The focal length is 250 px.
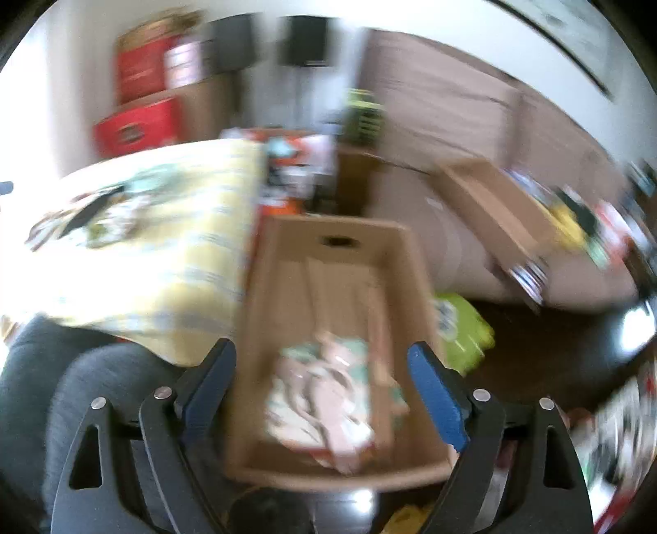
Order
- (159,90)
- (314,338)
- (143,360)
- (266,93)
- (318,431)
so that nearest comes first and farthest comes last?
1. (143,360)
2. (318,431)
3. (314,338)
4. (159,90)
5. (266,93)

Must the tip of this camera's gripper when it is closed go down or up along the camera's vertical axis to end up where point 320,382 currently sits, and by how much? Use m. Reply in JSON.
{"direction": "down", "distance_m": 0.120}

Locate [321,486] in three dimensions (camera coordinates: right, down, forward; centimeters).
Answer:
(-0.1, 20.1, 17.5)

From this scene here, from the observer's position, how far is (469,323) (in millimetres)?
513

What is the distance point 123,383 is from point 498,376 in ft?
3.448

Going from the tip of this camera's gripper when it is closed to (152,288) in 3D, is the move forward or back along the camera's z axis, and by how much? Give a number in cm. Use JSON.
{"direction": "forward", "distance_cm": 6.1}

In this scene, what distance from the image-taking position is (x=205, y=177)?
31.4 centimetres

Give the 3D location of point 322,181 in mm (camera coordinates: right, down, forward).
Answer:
(-1, -220, 584)

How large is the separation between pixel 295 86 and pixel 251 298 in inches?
39.40

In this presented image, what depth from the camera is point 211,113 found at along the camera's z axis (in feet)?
2.255

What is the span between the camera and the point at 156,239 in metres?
0.234

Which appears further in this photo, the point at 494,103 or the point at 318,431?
the point at 494,103

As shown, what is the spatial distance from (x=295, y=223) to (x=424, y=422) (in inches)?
14.21

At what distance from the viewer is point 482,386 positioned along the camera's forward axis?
2.311 ft

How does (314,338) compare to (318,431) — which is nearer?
(318,431)

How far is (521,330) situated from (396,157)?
0.912 meters

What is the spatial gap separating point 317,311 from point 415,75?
0.789 m

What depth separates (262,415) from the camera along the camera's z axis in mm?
302

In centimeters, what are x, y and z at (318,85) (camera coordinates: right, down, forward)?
(-1.9, -82.6, 89.2)

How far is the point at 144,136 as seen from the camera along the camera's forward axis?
572 millimetres

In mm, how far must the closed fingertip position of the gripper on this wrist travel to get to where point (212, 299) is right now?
138

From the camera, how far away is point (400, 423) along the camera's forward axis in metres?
0.306

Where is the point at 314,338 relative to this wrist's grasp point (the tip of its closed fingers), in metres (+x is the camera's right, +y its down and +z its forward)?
(-0.013, 0.068, 0.262)

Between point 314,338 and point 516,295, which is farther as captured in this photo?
point 516,295

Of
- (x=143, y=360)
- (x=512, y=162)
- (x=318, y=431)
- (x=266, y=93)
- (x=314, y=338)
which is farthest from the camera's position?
(x=266, y=93)

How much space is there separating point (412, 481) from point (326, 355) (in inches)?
8.78

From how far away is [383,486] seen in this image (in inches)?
6.79
